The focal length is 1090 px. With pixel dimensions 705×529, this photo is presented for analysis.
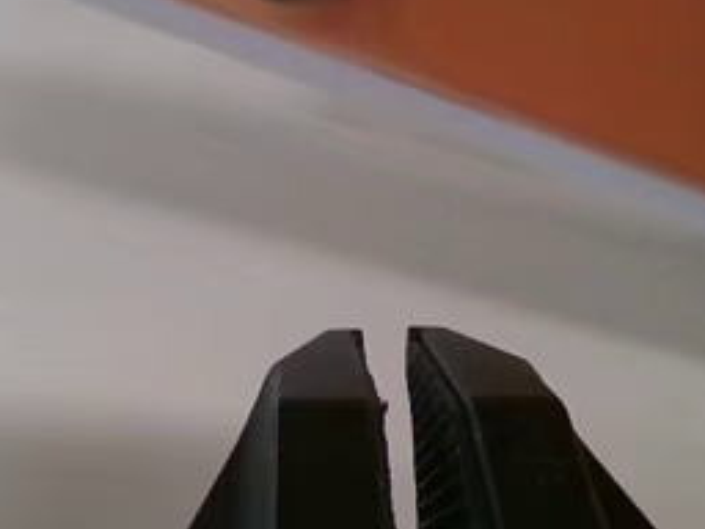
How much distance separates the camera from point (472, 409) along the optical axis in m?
0.08

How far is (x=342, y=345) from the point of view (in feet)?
0.31

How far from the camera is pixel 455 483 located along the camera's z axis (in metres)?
0.07

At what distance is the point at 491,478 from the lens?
7.2 cm

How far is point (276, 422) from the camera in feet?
0.25

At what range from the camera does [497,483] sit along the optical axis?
0.07 metres

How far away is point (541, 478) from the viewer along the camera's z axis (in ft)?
0.24

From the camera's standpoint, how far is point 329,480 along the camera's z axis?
2.83 inches

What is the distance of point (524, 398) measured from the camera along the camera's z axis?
0.265ft
